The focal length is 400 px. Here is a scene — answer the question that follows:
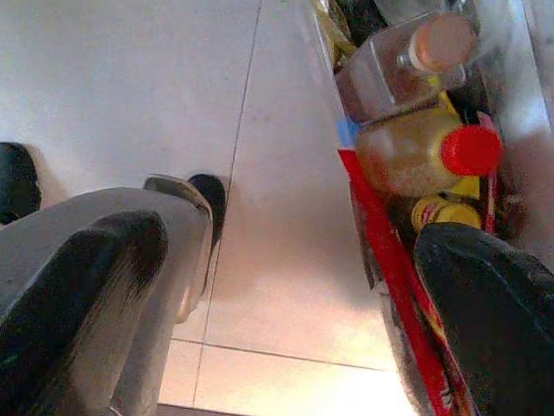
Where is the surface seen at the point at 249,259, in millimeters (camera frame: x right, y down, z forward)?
(-45, 81, 647)

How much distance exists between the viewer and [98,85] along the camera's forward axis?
592 mm

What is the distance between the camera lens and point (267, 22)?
0.589 metres

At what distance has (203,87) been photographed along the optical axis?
1.969ft

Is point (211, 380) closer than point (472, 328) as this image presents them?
No

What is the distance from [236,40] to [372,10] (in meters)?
0.258

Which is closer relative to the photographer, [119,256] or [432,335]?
[119,256]

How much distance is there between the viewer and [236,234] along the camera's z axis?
2.099ft

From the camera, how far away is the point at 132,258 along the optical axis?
0.082 metres

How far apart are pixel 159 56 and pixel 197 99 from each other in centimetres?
8.4

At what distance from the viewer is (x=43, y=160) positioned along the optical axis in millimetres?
605

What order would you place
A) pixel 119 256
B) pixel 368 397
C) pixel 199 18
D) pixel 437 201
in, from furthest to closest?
pixel 368 397 → pixel 199 18 → pixel 437 201 → pixel 119 256

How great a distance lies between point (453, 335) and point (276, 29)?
58.3cm

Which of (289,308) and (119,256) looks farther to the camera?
(289,308)

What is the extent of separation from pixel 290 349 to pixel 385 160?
0.448m

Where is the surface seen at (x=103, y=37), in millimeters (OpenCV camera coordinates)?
(-257, -253, 583)

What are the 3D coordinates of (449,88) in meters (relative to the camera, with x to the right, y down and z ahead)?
(0.129, -0.090, 0.302)

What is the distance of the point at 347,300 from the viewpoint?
0.660 meters

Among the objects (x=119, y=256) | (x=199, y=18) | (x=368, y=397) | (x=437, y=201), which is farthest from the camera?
(x=368, y=397)

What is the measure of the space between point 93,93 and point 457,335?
24.72 inches

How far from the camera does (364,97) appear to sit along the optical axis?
330mm

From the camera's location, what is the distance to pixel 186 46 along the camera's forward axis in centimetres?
59.0

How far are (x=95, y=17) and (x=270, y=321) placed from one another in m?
0.539
